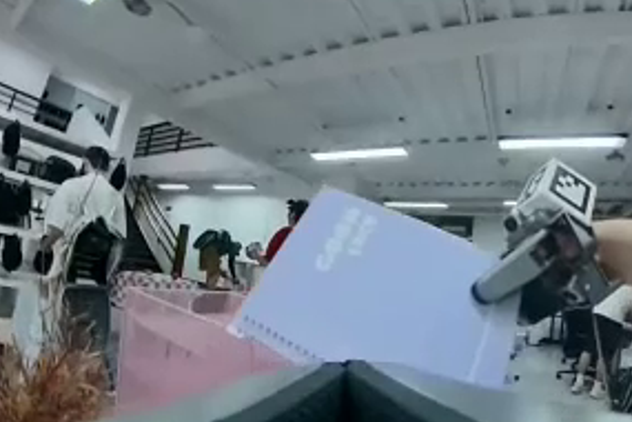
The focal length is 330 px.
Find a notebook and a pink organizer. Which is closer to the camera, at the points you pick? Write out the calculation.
Notebook: at (364, 280), depth ≈ 31.7 cm
Pink organizer: at (178, 352), depth ≈ 40.5 cm
Comparison: 31.7 < 40.5
Closer to the camera: notebook
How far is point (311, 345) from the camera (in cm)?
29.1
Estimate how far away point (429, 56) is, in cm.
222.9
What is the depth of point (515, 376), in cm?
351.0
